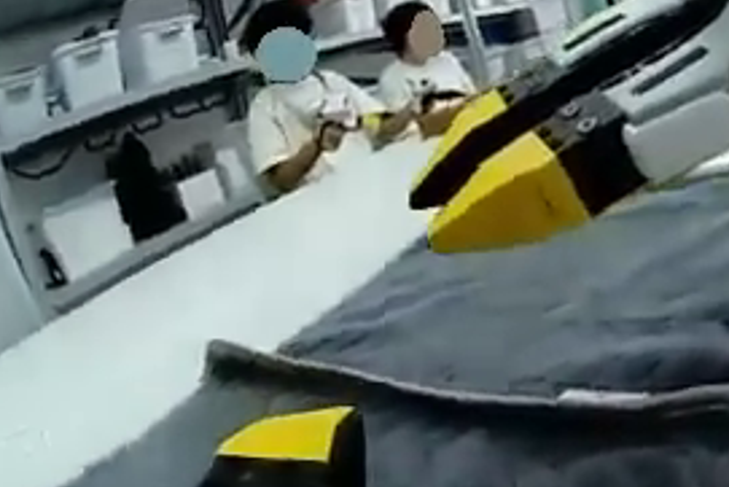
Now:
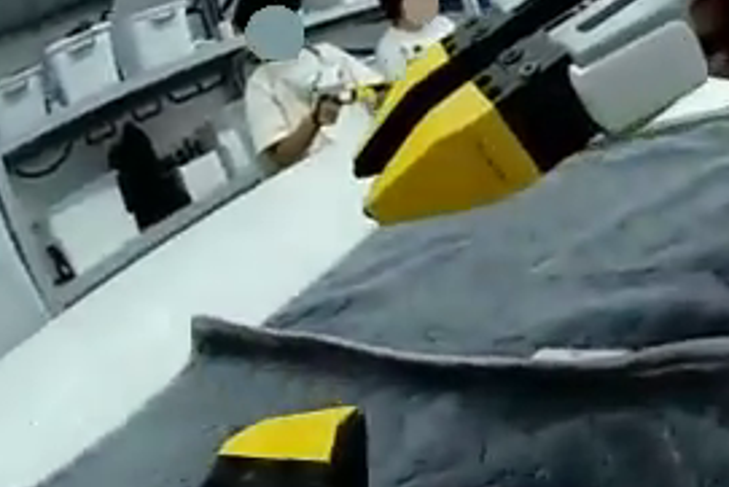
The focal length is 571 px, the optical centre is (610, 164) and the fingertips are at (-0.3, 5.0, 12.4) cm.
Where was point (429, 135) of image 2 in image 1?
[494, 177]
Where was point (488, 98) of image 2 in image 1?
[550, 148]
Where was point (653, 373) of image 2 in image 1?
[675, 414]
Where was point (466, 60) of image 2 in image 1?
[524, 110]
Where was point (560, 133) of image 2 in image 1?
[612, 183]
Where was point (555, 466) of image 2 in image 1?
out of view
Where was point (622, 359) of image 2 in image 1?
[644, 401]
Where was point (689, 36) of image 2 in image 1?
out of view
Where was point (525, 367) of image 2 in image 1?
[553, 406]
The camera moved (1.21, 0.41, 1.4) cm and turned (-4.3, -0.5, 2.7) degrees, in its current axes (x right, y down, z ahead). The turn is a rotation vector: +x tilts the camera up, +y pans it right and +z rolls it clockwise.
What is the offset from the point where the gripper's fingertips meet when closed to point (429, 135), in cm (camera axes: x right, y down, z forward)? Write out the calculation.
Match in image 1: (494, 177)
Lens distortion: too large to triangulate
Estimated depth ~ 14.1 cm
Right of the camera = (x - centre x) * depth / focal length = (429 - 610) * 14.1 / 571 = -4.5 cm
Down from the camera = (y - centre y) * depth / focal length = (135 - 164) * 14.1 / 571 = -0.7 cm
From the fingertips = (right, down, depth) - fingertips = (-4.5, -0.7, 14.1) - (-0.3, 5.0, 12.4) = (-4.2, -5.7, 1.7) cm
Between the fingers? no
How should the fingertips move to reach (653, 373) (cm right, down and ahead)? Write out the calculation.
Match in image 1: (675, 414)
Lens distortion: too large to triangulate
Estimated depth ~ 14.1 cm
Right of the camera ~ 1.1 cm
Down from the camera ~ 5.4 cm
From the fingertips = (right, down, depth) - fingertips = (1.1, 5.4, 14.1) - (-0.3, 5.0, 12.4) = (1.4, 0.4, 1.7) cm
Between the fingers? no
